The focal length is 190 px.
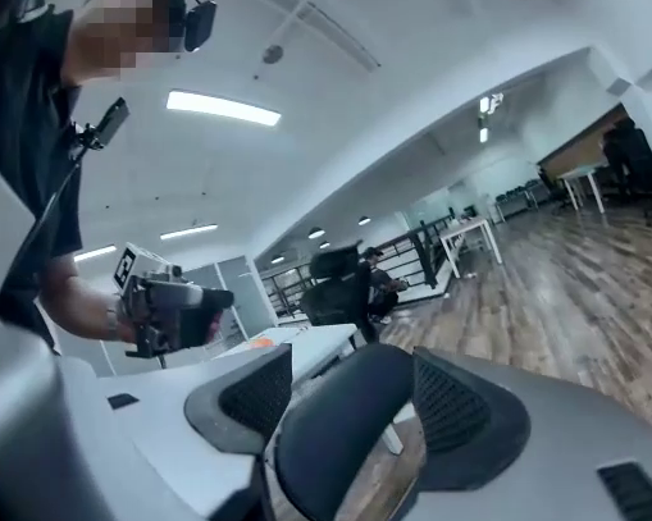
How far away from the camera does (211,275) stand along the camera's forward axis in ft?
15.848

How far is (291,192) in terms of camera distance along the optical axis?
3.942m

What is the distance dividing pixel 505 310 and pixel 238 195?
5.682 meters

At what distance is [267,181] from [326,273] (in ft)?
13.842

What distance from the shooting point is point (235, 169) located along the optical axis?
3.731 metres

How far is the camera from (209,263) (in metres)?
4.829

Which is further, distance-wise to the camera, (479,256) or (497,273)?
(479,256)

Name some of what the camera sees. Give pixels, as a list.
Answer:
- curved black backrest (334, 438)

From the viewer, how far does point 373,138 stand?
2.454 metres

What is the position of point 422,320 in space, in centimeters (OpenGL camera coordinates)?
(111.3, -72.3, -204.2)

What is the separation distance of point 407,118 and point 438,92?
1.745 feet

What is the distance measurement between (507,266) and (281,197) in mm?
4438

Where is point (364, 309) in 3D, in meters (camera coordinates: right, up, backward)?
(0.251, -0.326, -1.242)

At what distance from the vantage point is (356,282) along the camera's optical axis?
43.42 inches

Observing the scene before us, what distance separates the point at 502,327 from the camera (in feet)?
3.690

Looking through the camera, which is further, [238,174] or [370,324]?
[238,174]

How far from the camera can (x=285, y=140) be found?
10.916 feet

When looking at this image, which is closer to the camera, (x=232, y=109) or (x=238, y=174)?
(x=232, y=109)
